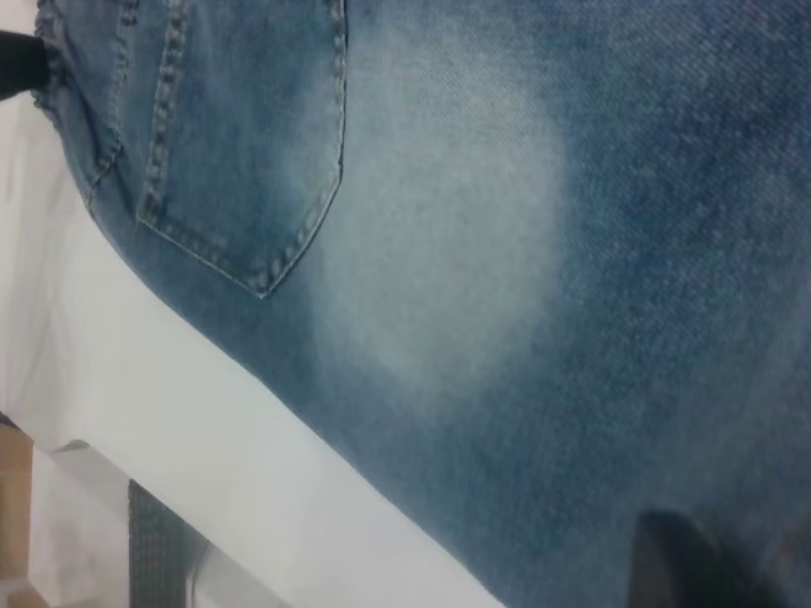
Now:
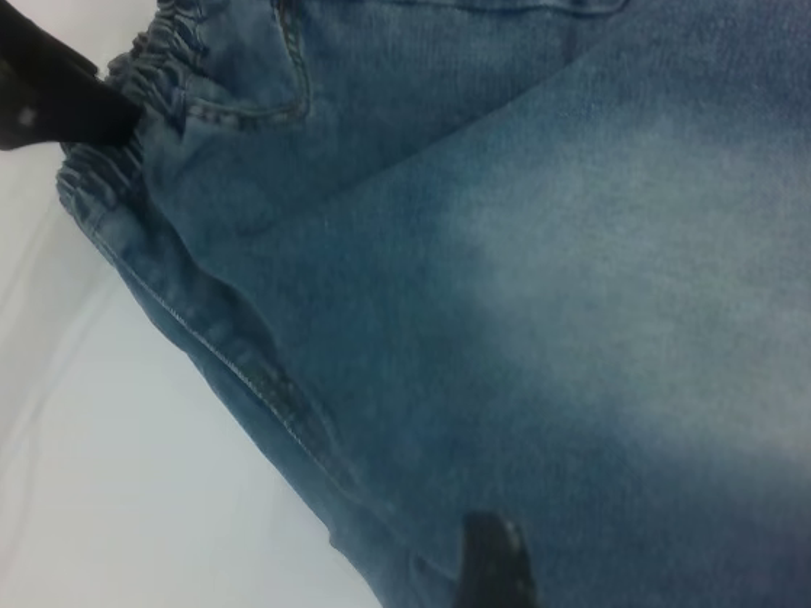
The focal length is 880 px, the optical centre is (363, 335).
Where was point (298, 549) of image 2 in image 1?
out of view
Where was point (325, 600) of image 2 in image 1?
out of view
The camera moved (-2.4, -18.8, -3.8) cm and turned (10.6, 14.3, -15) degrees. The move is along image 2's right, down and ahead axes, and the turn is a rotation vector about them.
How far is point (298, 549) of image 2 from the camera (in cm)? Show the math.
Same point in image 1: out of view, so can't triangulate
Estimated depth ≈ 37.1 cm
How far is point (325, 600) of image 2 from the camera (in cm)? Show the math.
Same point in image 1: out of view, so can't triangulate
Estimated depth ≈ 35.5 cm
